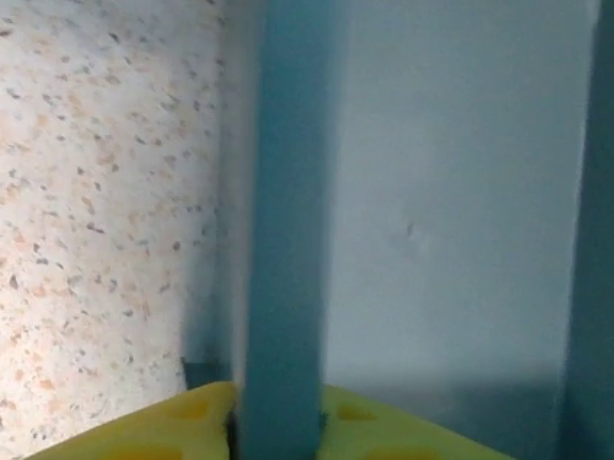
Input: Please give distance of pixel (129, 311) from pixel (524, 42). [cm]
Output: approximately 15.8 centimeters
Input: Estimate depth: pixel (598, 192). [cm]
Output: approximately 19.9 centimeters
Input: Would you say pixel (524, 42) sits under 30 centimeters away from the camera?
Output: yes
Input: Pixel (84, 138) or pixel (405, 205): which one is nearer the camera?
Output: pixel (84, 138)
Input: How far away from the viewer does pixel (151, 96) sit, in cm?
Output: approximately 16.8 centimeters
